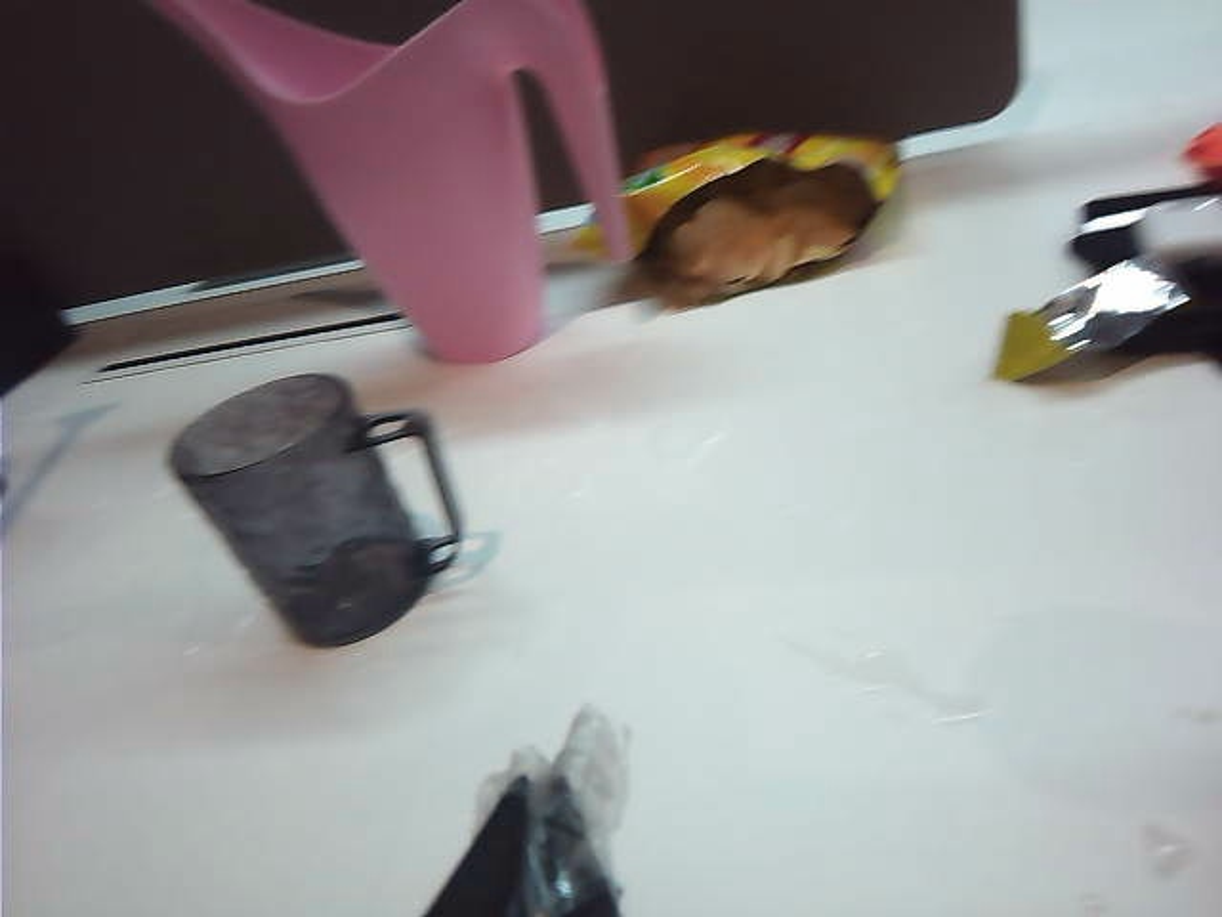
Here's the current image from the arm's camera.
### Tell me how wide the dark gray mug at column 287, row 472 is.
9.5 cm

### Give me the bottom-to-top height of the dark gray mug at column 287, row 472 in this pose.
9.6 cm

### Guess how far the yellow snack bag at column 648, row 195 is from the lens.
58.3 cm

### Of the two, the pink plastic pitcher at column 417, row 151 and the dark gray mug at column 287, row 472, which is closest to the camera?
the dark gray mug

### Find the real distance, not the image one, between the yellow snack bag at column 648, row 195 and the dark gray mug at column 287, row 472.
34.0 cm

